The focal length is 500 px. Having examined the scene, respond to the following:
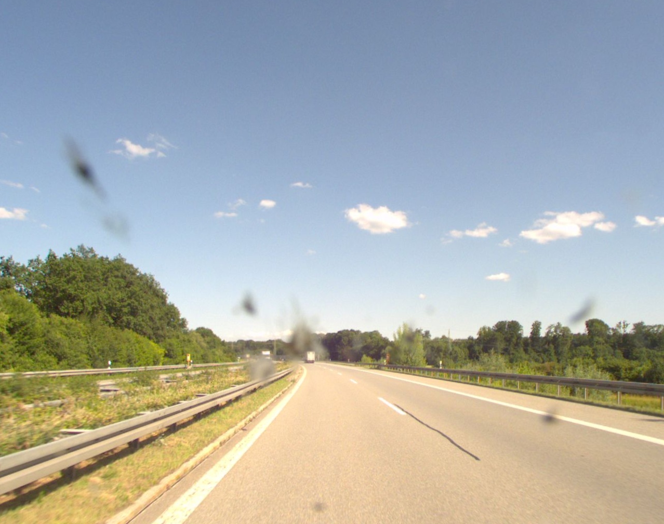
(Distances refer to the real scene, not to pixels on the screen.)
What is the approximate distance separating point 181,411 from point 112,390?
1.66 m

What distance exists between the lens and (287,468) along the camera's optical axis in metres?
6.67

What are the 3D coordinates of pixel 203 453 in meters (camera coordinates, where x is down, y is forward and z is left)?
(2.96, 7.49, 2.04)

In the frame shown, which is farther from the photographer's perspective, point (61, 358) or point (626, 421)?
point (61, 358)

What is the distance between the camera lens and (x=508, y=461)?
6.87 m

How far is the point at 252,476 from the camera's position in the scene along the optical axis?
6233 millimetres

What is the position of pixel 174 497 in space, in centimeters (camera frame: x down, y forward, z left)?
(257, 520, 176)

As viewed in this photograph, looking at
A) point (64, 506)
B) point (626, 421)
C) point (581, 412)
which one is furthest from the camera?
point (581, 412)

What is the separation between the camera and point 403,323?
69851 mm

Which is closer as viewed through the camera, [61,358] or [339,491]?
[339,491]

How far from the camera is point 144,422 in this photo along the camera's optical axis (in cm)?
689

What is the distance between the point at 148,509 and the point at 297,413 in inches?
368

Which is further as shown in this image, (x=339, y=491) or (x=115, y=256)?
(x=115, y=256)

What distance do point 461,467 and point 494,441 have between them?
2.25m

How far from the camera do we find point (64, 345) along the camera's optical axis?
3437 cm

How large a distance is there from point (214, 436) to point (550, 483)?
5.87 meters

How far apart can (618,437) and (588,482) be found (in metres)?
3.92

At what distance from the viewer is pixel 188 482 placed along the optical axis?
593cm

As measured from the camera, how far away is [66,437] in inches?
181

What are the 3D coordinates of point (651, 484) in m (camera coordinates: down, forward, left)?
(2.51, 5.46, -3.64)

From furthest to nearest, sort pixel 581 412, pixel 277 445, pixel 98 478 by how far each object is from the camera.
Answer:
pixel 581 412 → pixel 277 445 → pixel 98 478

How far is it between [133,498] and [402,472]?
3.33 meters

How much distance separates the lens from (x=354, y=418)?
12.4 metres
